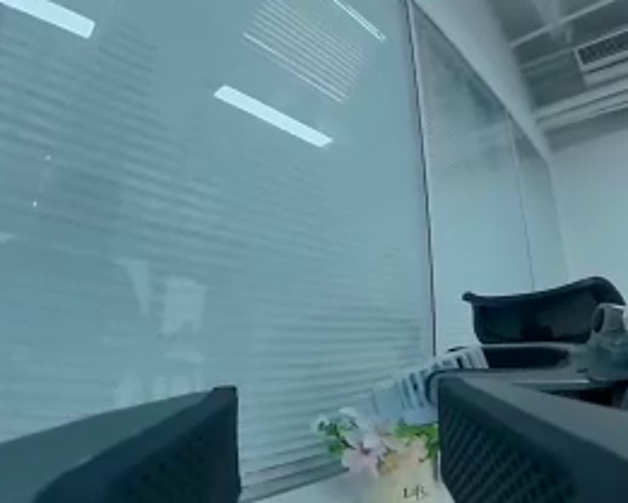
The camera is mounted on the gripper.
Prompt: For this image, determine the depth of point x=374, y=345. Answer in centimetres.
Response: From where the picture was taken, point x=374, y=345 is about 80.1 centimetres away.

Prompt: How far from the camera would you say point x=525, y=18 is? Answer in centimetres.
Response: In camera coordinates, point x=525, y=18 has a depth of 226.3 centimetres.

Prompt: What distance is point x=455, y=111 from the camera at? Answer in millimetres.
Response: The distance between the lens and point x=455, y=111 is 1337 millimetres.

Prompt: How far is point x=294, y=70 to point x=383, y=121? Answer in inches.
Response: Straight-line distance, point x=294, y=70 to point x=383, y=121: 12.8 inches.

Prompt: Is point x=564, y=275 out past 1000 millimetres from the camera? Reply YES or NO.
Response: YES

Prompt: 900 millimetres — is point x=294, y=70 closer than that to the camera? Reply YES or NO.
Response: YES

